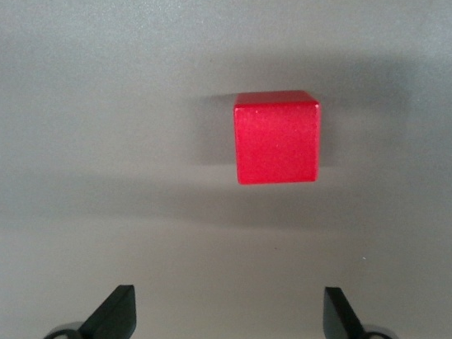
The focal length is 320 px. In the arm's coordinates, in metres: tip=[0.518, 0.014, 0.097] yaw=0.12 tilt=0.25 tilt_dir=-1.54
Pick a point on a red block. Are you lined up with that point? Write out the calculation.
Red block: pixel (277, 124)
Going straight down, the gripper lands at: (239, 218)
Offset right in the picture ≈ 0.026 m
Offset up in the picture ≈ 0.085 m
Picture right, in the arm's axes = (cos(yaw), sin(yaw)) = (cos(0.12), sin(0.12)) = (0.993, 0.120)
Picture up, in the arm's axes = (-sin(yaw), cos(yaw)) = (-0.120, 0.993)
Move = offset right × picture right + offset up × picture up = 0.026 × (0.993, 0.120) + 0.085 × (-0.120, 0.993) = (0.016, 0.088) m
Goal = tip + move = (0.518, 0.014) + (0.016, 0.088) = (0.534, 0.102) m
Length of the move = √(0.016² + 0.088²) = 0.089 m
Lined up (within 0.02 m)? 0.089 ≥ 0.02, so no
